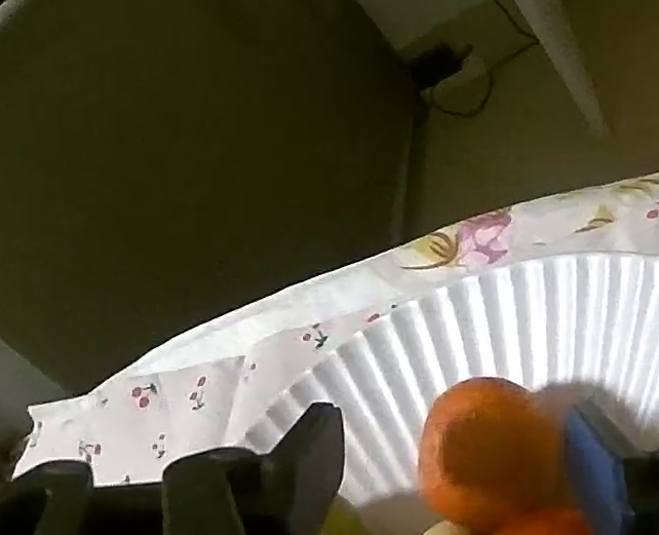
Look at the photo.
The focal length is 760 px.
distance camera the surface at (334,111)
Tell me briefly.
Relative to the camera, the surface at (334,111) sits at a depth of 84.7 cm.

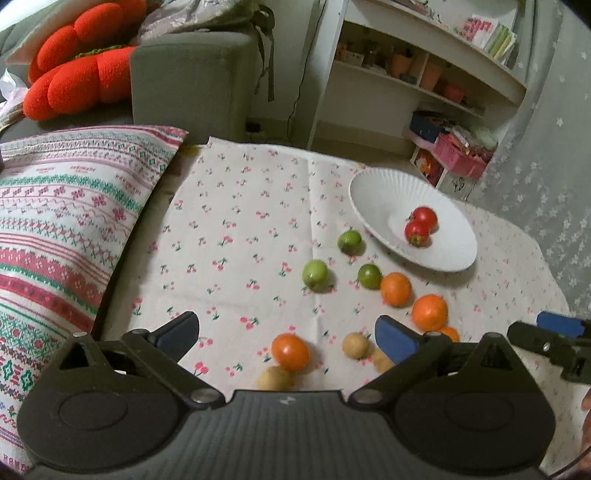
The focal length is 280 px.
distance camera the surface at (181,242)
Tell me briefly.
Relative to the camera, the surface at (181,242) sits at a depth of 29.9 cm.

